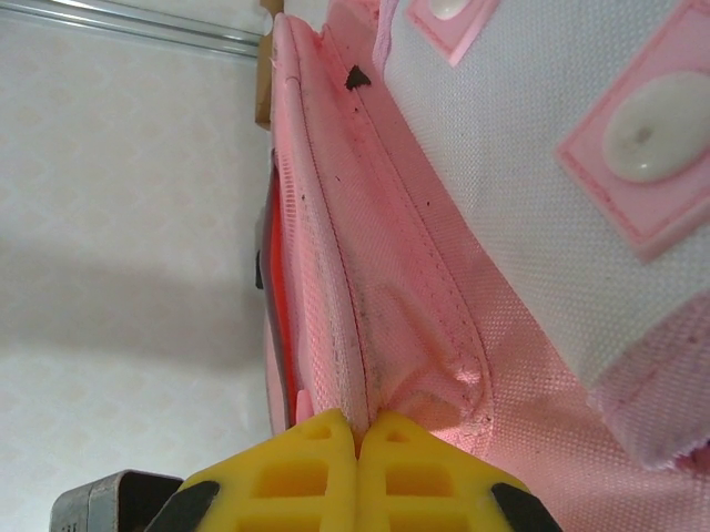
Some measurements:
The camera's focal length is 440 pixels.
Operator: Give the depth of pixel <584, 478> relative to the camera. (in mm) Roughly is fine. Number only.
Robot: 99
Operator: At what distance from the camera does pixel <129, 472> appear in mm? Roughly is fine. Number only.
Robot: 140
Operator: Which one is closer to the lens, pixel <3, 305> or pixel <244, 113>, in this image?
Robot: pixel <3, 305>
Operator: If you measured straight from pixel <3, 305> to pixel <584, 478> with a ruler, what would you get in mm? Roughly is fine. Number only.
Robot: 674
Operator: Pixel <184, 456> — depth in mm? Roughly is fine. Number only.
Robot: 663
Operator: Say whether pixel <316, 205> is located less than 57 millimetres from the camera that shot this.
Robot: No.
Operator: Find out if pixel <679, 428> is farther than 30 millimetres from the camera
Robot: Yes.
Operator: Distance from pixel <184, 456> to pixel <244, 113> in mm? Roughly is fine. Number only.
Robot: 546
